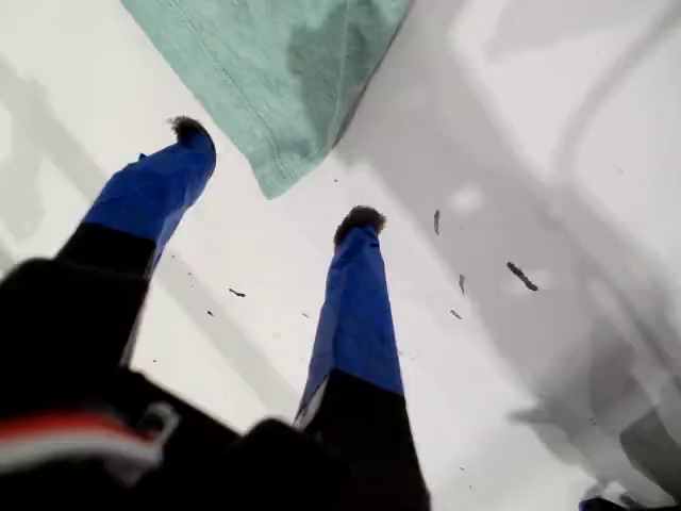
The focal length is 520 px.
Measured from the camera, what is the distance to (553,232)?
0.619 feet

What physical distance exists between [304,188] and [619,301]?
131 millimetres

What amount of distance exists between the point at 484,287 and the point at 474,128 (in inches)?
2.59

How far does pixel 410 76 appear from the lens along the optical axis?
185 millimetres

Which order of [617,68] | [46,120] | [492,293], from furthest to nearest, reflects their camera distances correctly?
[46,120]
[492,293]
[617,68]

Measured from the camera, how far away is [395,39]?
0.595ft

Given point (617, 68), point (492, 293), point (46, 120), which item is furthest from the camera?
point (46, 120)

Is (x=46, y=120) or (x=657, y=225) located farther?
(x=46, y=120)

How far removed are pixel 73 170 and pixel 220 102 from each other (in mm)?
127

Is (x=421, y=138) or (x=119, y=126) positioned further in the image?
(x=119, y=126)

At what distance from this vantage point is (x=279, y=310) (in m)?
0.278

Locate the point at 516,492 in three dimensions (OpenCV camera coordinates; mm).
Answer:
(90, 118, 263)

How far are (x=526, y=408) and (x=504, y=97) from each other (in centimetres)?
13.7

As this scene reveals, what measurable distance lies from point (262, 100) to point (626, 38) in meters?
0.130

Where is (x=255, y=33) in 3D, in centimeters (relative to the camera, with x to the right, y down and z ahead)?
(-3.1, -8.5, 20.1)

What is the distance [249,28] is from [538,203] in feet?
0.415

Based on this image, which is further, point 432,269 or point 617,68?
point 432,269

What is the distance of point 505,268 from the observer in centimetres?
20.4

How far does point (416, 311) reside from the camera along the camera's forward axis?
0.769ft

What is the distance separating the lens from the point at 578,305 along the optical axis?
0.198m

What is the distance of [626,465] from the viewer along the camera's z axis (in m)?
0.225

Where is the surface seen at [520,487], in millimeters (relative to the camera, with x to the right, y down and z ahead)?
(90, 114, 260)

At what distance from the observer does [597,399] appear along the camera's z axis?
21.5 cm
